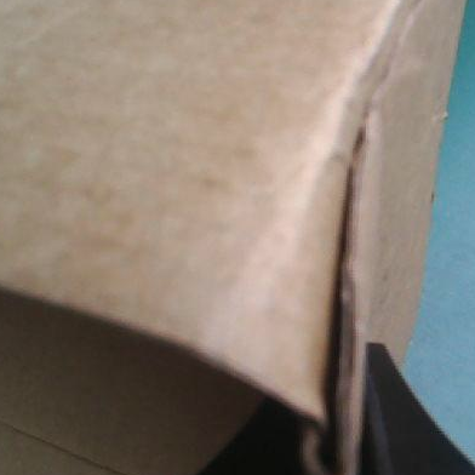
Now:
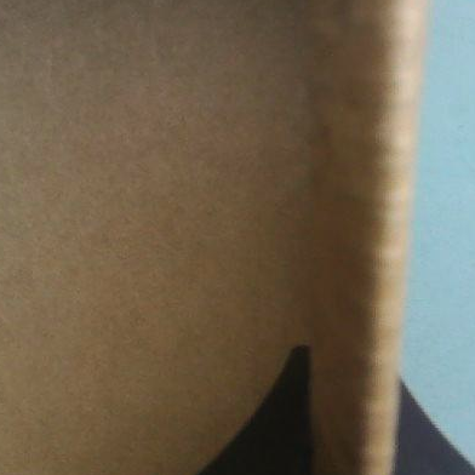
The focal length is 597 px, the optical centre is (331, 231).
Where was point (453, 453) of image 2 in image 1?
on the gripper
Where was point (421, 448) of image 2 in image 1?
on the gripper
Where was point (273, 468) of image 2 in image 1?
on the gripper
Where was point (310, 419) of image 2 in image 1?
on the gripper
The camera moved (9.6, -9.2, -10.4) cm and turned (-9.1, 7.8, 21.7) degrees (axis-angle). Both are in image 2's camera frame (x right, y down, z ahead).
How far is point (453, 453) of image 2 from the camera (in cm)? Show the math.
In image 1: it moves with the camera, so can't triangulate
Depth ~ 8.2 cm
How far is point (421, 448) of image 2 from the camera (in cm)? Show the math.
In image 1: it moves with the camera, so can't triangulate
Depth ~ 8.2 cm
